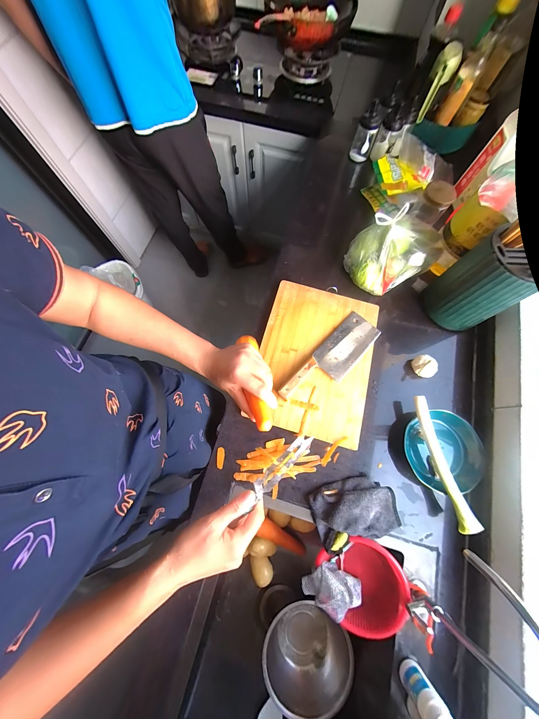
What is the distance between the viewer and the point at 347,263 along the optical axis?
0.656 meters

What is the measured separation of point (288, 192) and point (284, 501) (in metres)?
1.275

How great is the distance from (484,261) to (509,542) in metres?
0.541

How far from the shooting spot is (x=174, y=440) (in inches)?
15.37

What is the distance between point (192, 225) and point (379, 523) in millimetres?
1665

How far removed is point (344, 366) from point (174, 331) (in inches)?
15.28

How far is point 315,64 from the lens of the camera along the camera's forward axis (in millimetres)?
1033

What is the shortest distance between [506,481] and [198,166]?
3.958 ft

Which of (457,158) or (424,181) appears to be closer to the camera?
(424,181)

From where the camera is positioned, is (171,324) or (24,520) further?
(171,324)

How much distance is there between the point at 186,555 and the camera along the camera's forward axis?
0.882 feet

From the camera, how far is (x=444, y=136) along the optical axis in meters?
0.809

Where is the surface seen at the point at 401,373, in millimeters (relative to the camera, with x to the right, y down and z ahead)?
(353, 38, 629)

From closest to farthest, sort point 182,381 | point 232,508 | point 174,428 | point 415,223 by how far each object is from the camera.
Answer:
point 232,508 < point 174,428 < point 182,381 < point 415,223

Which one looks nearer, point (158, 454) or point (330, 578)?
point (158, 454)

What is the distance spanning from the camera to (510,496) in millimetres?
460

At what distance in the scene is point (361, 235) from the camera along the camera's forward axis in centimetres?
65.3

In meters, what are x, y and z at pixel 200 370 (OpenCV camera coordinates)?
(-0.109, 0.017, 0.371)

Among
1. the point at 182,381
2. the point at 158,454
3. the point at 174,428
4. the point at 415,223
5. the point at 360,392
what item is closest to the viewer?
the point at 158,454

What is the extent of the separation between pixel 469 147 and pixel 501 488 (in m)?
1.260

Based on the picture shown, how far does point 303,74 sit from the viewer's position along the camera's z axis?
104.2 cm

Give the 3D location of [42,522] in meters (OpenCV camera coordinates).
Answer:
(-0.176, 0.127, 0.183)

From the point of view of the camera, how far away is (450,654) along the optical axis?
0.451 meters
